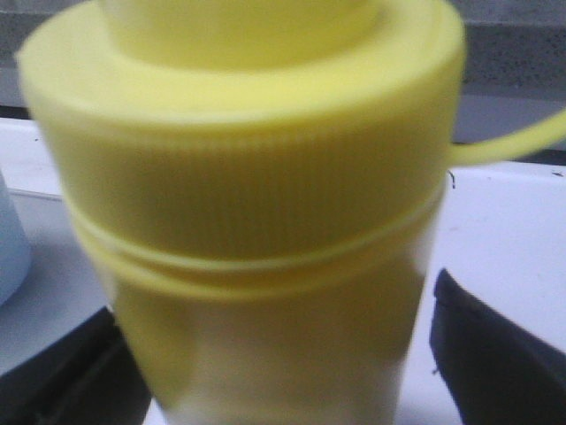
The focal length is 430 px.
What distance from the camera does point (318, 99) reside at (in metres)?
0.121

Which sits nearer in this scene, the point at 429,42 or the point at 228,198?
the point at 228,198

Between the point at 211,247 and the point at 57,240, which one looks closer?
the point at 211,247

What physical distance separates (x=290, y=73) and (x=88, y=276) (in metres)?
0.136

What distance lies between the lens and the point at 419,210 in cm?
14.5

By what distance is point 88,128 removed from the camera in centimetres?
13.5

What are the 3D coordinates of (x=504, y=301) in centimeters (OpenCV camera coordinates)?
(11.1, 4.9, 21.8)

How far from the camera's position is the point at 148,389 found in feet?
0.364

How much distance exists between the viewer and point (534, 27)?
0.832 feet

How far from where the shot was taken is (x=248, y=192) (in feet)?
0.350

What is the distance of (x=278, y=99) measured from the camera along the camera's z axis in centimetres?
12.1

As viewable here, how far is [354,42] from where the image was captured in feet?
0.498

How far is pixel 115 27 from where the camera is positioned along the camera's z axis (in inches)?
5.99

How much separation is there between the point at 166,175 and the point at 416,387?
145mm

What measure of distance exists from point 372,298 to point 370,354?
1.6cm

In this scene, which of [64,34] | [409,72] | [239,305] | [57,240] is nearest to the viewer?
[239,305]

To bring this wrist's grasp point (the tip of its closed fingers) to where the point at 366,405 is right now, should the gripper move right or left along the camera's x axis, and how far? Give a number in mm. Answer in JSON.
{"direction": "right", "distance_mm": 22}

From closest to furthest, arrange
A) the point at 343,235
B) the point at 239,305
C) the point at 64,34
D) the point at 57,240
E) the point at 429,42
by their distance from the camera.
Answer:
the point at 239,305, the point at 343,235, the point at 429,42, the point at 64,34, the point at 57,240

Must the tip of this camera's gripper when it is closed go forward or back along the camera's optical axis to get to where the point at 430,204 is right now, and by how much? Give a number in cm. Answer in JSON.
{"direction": "forward", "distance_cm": 3.3}

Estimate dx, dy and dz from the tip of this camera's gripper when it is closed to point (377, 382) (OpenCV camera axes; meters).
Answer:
(0.026, 0.021, 0.013)

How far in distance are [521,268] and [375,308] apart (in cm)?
14.9

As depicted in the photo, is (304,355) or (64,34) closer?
(304,355)

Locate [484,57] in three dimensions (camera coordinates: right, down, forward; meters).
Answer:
(0.123, -0.087, 0.265)

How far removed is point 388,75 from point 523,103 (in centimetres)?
17.7

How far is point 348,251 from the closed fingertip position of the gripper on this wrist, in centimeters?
2.4

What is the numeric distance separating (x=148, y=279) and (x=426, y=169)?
0.095 metres

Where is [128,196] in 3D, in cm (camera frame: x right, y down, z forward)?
(-4.0, -0.2, 11.5)
